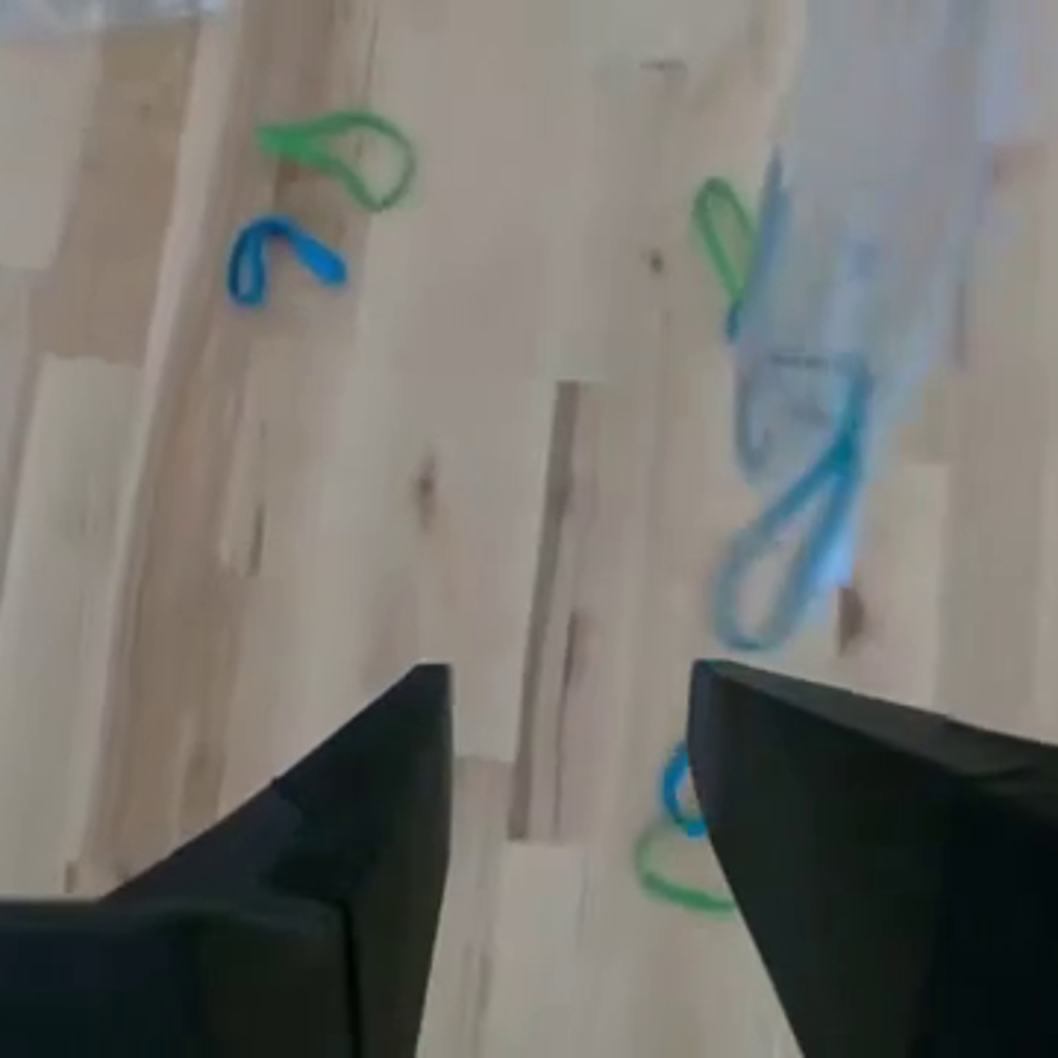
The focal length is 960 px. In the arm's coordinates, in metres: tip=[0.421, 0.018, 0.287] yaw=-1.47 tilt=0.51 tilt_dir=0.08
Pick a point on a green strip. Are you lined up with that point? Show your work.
Green strip: at (289, 142)
Spot straight below the gripper: (498, 682)
Error right in the picture: about -0.094 m
Error up in the picture: about 0.237 m
Picture right, in the arm's axes = (cos(yaw), sin(yaw)) = (cos(-1.47), sin(-1.47)) = (0.101, -0.995)
Picture up, in the arm's axes = (-sin(yaw), cos(yaw)) = (0.995, 0.101)
Move = error right * picture right + error up * picture up = -0.094 * (0.101, -0.995) + 0.237 * (0.995, 0.101) = (0.226, 0.117) m
Goal = tip + move = (0.421, 0.018) + (0.226, 0.117) = (0.647, 0.135) m
Length of the move = sqrt(0.226^2 + 0.117^2) = 0.254 m
Lined up (within 0.02 m)? 0.254 >= 0.02, so no
